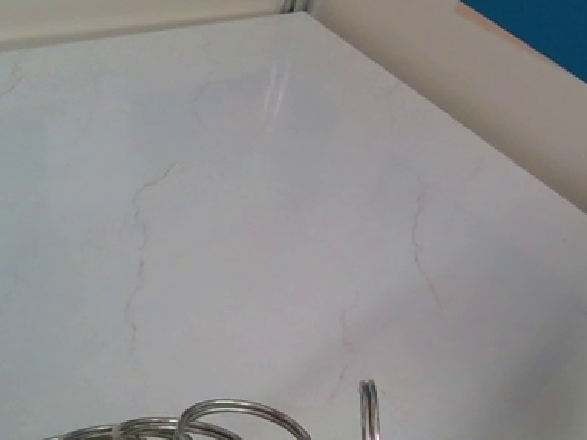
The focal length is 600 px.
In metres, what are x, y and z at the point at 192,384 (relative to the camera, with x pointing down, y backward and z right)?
(0.113, -0.418, -0.069)

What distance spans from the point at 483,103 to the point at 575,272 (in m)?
0.290

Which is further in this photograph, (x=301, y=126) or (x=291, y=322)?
(x=301, y=126)

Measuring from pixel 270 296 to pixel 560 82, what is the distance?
488 mm

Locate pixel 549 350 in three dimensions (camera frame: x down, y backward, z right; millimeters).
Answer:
(121, -530, 238)

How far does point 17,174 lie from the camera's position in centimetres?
53.0

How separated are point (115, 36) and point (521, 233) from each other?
0.539m

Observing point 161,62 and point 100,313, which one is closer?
point 100,313

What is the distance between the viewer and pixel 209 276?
0.497 m

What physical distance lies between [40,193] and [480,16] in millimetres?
578

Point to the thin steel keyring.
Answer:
[368,428]

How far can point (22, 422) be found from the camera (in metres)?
0.371

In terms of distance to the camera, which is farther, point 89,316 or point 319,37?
point 319,37

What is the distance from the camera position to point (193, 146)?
0.620 m

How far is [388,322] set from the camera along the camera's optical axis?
0.507 m

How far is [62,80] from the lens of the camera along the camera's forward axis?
0.646 meters

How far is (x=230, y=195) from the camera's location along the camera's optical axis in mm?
580

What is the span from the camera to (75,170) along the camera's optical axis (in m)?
0.551
